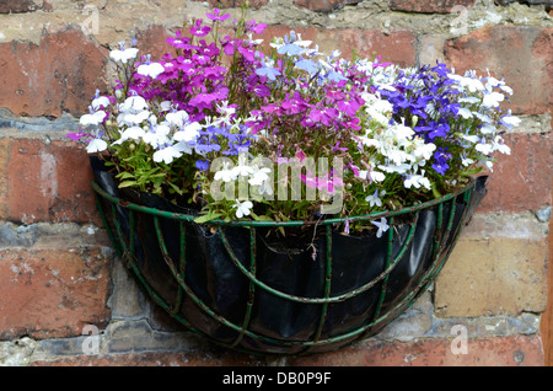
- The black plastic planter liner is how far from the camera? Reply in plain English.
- 0.656 m.
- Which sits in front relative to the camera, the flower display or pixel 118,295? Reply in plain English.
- The flower display is nearer.
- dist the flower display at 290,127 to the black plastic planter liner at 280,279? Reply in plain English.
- approx 0.110 m
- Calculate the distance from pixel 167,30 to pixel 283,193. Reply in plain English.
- Straight line: 0.194 m.
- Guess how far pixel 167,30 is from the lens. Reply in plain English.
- Roughly 0.746 m from the viewpoint.
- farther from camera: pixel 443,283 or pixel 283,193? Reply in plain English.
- The farther one is pixel 443,283.
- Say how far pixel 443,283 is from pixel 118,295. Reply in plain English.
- That's roughly 0.286 m.
